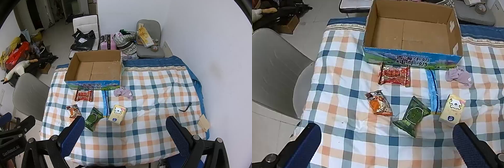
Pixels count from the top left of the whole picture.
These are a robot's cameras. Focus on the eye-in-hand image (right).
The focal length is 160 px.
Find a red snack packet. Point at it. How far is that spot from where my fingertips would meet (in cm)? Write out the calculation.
Where the fingertips would meet: pixel (385, 117), depth: about 13.1 cm
Red snack packet: pixel (394, 76), depth: about 57.2 cm
Ahead = object depth - fingertip depth = 57.2 - 13.1 = 44.1 cm
Right of the fingertips: about 3.4 cm
Down from the fingertips: about -3.6 cm
Straight-line distance = sqrt(ahead^2 + right^2 + down^2) = sqrt(44.1^2 + 3.4^2 + (-3.6)^2) = 44.4 cm
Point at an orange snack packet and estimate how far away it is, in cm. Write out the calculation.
Pixel: (380, 103)
Opposite edges: (373, 91), (385, 116)
Span in pixels = sqrt((385 - 373)^2 + (116 - 91)^2) = 28 px
Physical span: about 8.8 cm
Depth = focal length * physical span / span in pixels = 160 * 8.8 / 28 = 50.3 cm
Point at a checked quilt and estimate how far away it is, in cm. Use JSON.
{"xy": [489, 82], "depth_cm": 55.4}
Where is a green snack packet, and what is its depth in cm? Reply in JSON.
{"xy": [411, 116], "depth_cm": 49.1}
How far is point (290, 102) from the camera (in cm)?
84.9
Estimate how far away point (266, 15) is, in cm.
130.1
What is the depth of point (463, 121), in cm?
49.9
